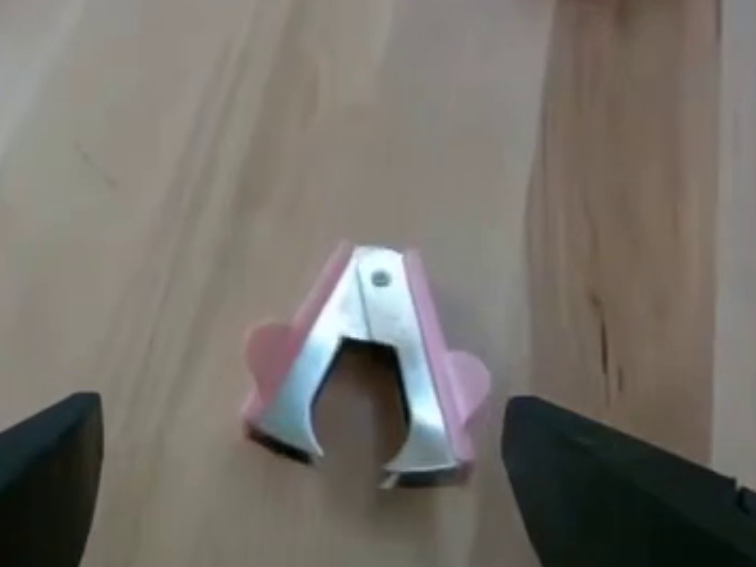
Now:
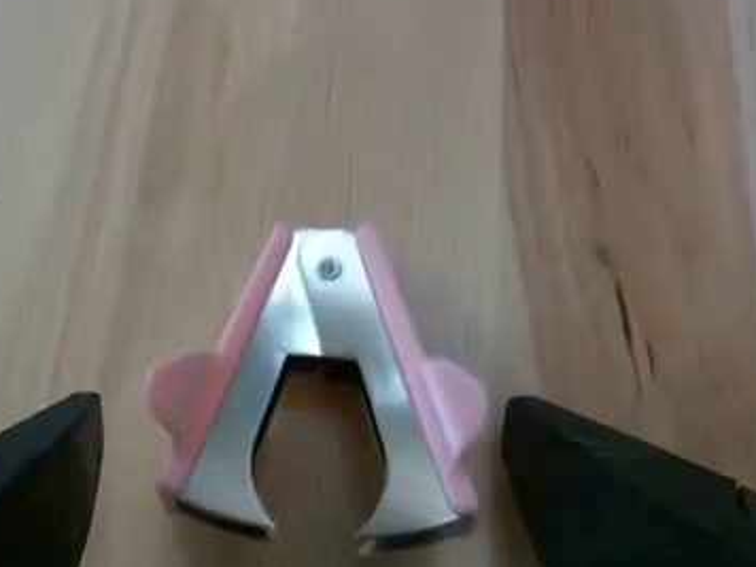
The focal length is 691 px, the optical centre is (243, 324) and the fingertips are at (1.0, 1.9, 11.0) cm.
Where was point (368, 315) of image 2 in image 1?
[407, 316]
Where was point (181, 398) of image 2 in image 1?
[264, 355]
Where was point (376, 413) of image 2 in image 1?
[405, 386]
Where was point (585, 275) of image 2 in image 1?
[578, 310]
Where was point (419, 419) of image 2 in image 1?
[437, 393]
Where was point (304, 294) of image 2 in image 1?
[359, 294]
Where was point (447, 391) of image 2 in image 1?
[461, 375]
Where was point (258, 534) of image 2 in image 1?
[305, 460]
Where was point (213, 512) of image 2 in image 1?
[278, 440]
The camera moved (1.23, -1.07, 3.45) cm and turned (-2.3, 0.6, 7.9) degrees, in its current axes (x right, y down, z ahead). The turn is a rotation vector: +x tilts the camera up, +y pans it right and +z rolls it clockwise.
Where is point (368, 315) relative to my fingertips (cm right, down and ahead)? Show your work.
Same point in image 1: (407, 316)
Lens distortion: small
Without the rotation = (407, 316) rotated by (2.3, -0.6, -7.9) degrees = (395, 266)
Shift in y = 266 - 315 = -49 px
Pixels from centre = 266 - 324 = -58 px
Depth = (focal length * move down - pixels from centre * move ahead) / shift = (691 * (-1.07) - (-58) * 3.45) / (-49) = (-739.37 - (-200.1)) / (-49) = -539.27 / (-49) = 11.0 cm
Right of the camera = (x - centre x) * depth / focal length = (368 - 243) * 11.0 / 691 = 2.0 cm
Down from the camera = (y - centre y) * depth / focal length = (315 - 324) * 11.0 / 691 = -0.1 cm
Offset = (right, down, depth) - fingertips = (2.0, -0.1, 11.0) - (1.0, 1.9, 11.0) = (1.0, -2.0, 0.0) cm
Between the fingers? no
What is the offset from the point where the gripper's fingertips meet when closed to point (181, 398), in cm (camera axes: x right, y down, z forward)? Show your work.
Same point in image 1: (264, 355)
Lens distortion: small
Without the rotation = (264, 355) rotated by (2.3, -0.6, -7.9) degrees = (259, 325)
Shift in x = 259 - 181 = 78 px
Pixels from centre = 259 - 243 = 16 px
Depth = (focal length * move right - pixels from centre * move ahead) / shift = (691 * 1.23 - 16 * 3.45) / 78 = (849.93 - 55.2) / 78 = 794.73 / 78 = 10.2 cm
Right of the camera = (x - centre x) * depth / focal length = (181 - 243) * 10.2 / 691 = -0.9 cm
Down from the camera = (y - centre y) * depth / focal length = (398 - 324) * 10.2 / 691 = 1.1 cm
Offset = (right, down, depth) - fingertips = (-0.9, 1.1, 10.2) - (1.0, 1.9, 11.0) = (-1.9, -0.8, -0.8) cm
Between the fingers? maybe
